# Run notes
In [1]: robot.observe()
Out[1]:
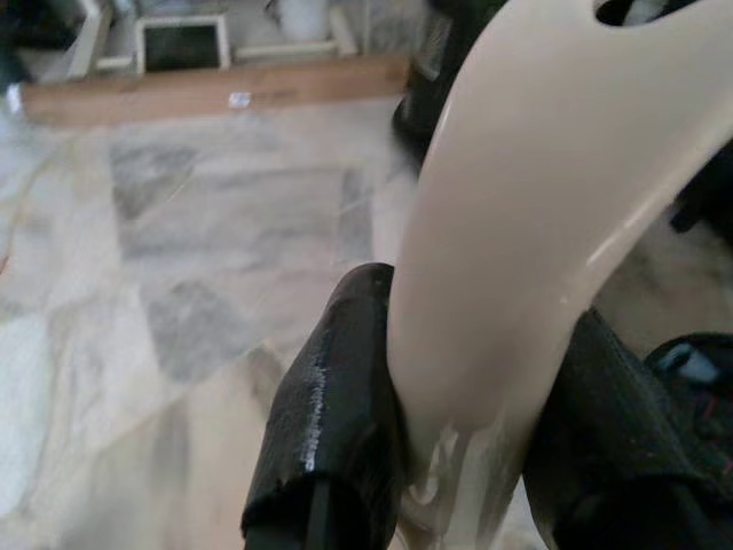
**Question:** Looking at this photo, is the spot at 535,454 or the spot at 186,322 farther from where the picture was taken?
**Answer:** The spot at 186,322

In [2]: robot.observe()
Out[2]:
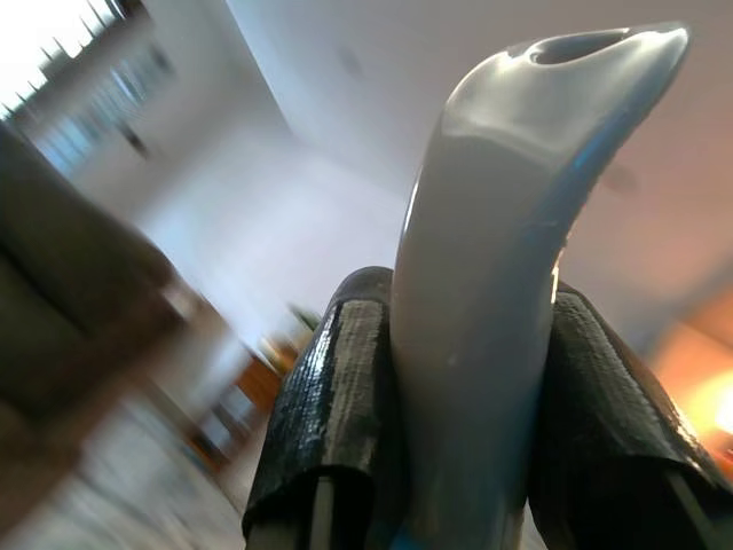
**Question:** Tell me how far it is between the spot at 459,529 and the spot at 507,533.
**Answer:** 0.7 cm

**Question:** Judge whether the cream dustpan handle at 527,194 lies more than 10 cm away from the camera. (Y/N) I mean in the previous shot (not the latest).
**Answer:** N

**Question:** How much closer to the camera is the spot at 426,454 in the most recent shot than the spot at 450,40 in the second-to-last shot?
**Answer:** 80.2 cm

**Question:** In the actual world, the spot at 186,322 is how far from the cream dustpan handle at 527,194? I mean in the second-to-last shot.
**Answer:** 87.7 cm

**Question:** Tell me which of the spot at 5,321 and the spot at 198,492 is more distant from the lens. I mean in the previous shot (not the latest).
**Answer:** The spot at 5,321

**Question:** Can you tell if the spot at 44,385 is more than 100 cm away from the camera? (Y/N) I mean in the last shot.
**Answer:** N

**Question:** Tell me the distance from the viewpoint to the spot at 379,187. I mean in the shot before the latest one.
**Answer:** 106.6 cm

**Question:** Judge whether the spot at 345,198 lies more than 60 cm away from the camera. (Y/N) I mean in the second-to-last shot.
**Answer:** Y

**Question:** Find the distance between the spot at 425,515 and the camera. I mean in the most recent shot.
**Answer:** 6.6 cm

